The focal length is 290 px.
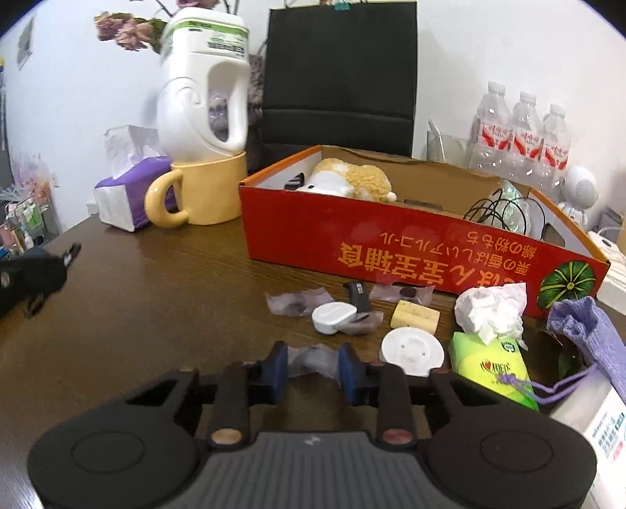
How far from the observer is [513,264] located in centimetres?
18.0

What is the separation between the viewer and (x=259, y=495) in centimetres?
3.9

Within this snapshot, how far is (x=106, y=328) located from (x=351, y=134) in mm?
409

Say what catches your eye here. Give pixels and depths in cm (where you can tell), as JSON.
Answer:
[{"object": "purple pouch", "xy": [587, 333]}, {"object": "white disc", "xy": [411, 351], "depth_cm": 16.5}, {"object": "white round case", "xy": [333, 317], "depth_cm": 18.5}, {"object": "clear wrapper", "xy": [313, 360]}, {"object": "green tissue pack", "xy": [489, 368], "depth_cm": 13.5}, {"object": "red cardboard box", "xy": [352, 243], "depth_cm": 21.4}]

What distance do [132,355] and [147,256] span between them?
0.138m

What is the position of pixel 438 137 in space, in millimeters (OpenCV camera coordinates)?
(221, -257, 438)

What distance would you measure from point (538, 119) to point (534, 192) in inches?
7.01

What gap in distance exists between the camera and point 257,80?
42.0 centimetres

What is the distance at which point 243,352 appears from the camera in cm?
17.5

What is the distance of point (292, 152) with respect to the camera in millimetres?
454

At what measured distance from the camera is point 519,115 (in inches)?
13.52

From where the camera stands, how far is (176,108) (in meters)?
0.244

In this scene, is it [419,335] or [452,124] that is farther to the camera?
[452,124]

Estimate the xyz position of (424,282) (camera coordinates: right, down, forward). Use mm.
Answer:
(86, 0, 215)

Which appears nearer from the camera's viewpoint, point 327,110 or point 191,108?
point 191,108

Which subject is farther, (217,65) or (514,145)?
(514,145)

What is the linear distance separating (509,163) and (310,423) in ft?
1.617

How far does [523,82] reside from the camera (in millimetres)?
320
